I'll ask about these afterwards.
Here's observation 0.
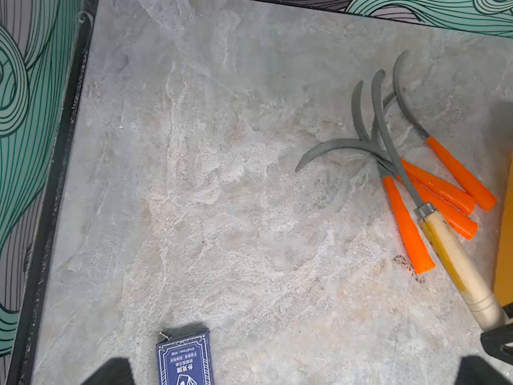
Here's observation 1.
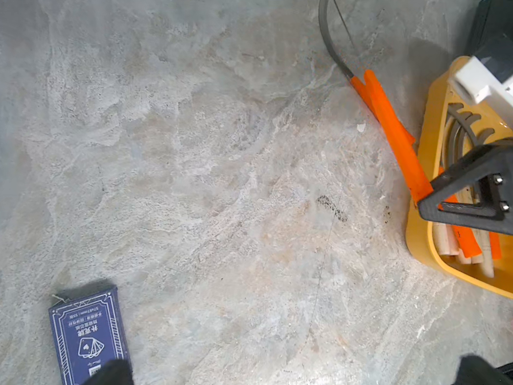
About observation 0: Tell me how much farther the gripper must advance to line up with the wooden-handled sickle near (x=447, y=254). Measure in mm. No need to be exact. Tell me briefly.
Approx. 159 millimetres.
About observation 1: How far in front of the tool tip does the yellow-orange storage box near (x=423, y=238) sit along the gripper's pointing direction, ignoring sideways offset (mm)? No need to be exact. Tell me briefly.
330 millimetres forward.
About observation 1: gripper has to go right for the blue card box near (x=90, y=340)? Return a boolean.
False
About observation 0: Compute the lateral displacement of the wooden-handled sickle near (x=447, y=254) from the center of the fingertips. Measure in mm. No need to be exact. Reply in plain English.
Roughly 130 millimetres to the right for the wooden-handled sickle near (x=447, y=254).
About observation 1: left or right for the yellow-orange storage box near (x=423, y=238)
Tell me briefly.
I'm going with right.
